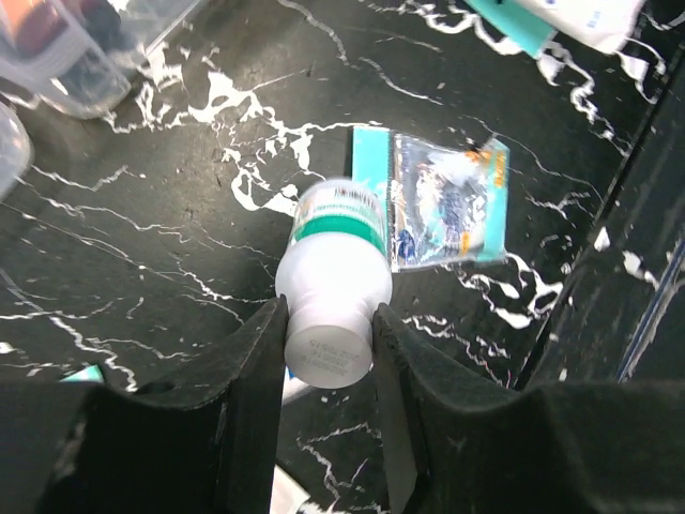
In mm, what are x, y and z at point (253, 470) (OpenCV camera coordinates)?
(-18, 45, 90)

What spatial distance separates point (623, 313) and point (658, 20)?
190 mm

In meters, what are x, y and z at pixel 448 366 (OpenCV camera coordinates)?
(0.024, 0.023, 0.088)

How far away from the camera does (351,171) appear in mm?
237

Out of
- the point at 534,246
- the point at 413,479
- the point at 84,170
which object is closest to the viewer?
the point at 413,479

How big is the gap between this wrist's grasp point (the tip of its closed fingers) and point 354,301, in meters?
0.014

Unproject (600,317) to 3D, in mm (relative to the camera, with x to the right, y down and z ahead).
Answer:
(181, 39, 282)

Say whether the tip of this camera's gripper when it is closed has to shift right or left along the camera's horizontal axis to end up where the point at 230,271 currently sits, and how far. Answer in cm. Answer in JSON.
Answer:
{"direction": "left", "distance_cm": 5.5}

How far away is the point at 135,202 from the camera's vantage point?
0.714 ft

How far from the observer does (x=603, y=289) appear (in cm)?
28.0

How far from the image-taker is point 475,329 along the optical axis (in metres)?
0.263

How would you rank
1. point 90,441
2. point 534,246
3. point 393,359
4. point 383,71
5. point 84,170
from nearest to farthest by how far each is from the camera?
point 90,441 < point 393,359 < point 84,170 < point 383,71 < point 534,246

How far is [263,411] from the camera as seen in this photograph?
102 mm

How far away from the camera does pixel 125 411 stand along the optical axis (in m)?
0.042

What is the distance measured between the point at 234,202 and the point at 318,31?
103 mm

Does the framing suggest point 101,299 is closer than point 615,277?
Yes

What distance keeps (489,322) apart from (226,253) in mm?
167

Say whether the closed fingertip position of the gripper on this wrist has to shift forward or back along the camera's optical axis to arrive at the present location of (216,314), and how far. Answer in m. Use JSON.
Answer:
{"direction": "forward", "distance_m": 0.082}

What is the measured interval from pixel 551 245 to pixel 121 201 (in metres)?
0.256

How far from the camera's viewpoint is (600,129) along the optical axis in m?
0.265

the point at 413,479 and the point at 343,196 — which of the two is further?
the point at 343,196

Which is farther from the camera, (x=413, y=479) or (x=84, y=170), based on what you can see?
(x=84, y=170)

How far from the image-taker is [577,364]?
0.927 feet

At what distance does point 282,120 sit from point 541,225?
6.77 inches

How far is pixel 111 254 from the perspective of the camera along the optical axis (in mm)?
218

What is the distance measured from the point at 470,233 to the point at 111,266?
19.6 centimetres

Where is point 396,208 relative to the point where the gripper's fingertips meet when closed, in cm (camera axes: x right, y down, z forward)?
(3.6, -4.7, 8.1)
